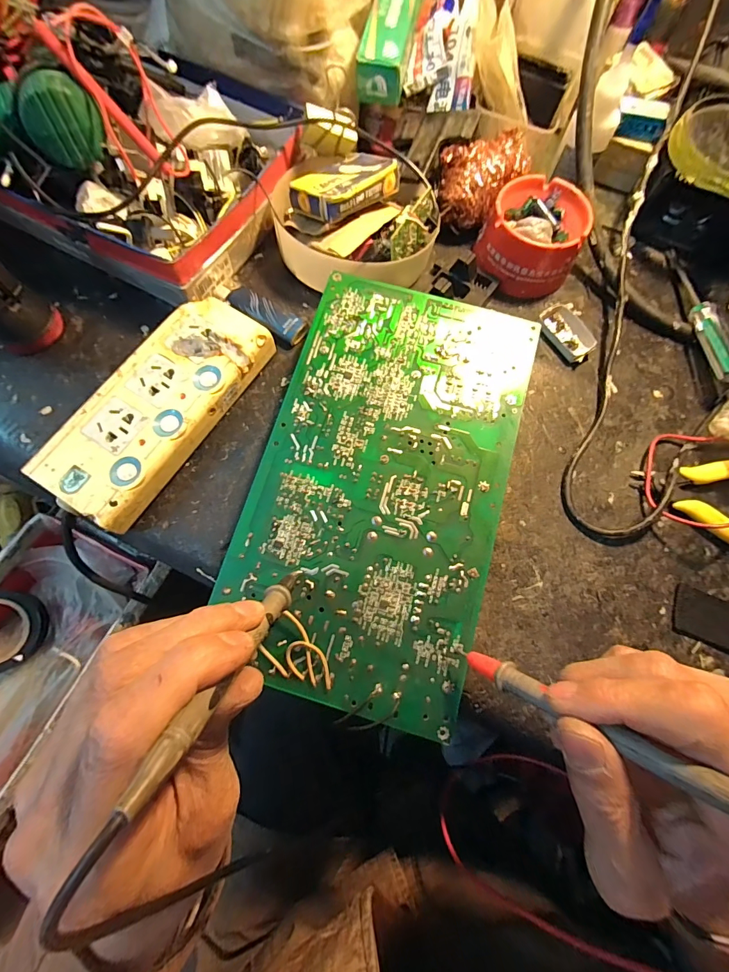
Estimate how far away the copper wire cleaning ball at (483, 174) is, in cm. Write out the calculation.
Opposite edges: (480, 138), (480, 228)
Physical span ~ 7.7 cm
Span in the image = 228 - 138 = 90 px
Focal length ~ 390 px
Depth = focal length * physical span / span in the image = 390 * 7.7 / 90 = 33.4 cm
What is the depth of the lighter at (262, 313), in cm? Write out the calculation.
Opposite edges: (233, 289), (302, 340)
Physical span ~ 6.9 cm
Span in the image = sqrt((302 - 233)**2 + (340 - 289)**2) = 86 px
Depth = focal length * physical span / span in the image = 390 * 6.9 / 86 = 31.3 cm
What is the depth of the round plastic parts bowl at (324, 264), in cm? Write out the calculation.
Opposite edges: (274, 227), (437, 227)
Physical span ~ 13.1 cm
Span in the image = 437 - 274 = 163 px
Depth = focal length * physical span / span in the image = 390 * 13.1 / 163 = 31.3 cm
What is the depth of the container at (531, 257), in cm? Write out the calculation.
Opposite edges: (562, 179), (503, 296)
Physical span ~ 11.2 cm
Span in the image = sqrt((562 - 503)**2 + (296 - 179)**2) = 131 px
Depth = focal length * physical span / span in the image = 390 * 11.2 / 131 = 33.3 cm
